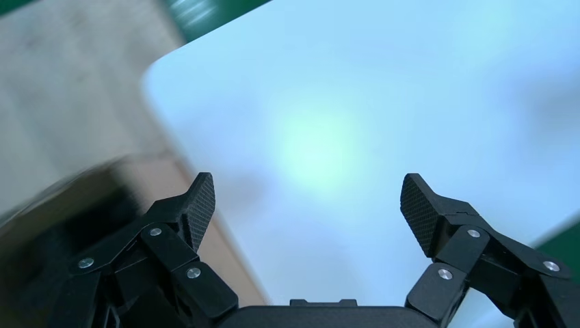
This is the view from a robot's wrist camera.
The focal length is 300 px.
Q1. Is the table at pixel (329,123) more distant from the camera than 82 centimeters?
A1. No.

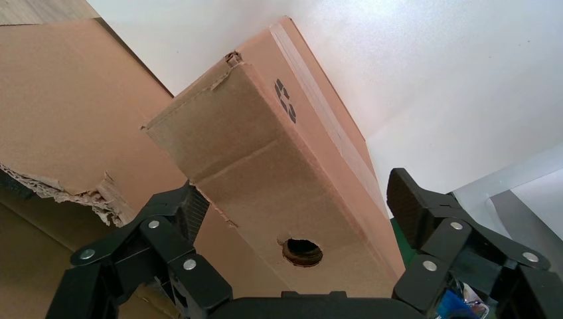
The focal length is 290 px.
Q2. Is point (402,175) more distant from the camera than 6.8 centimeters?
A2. Yes.

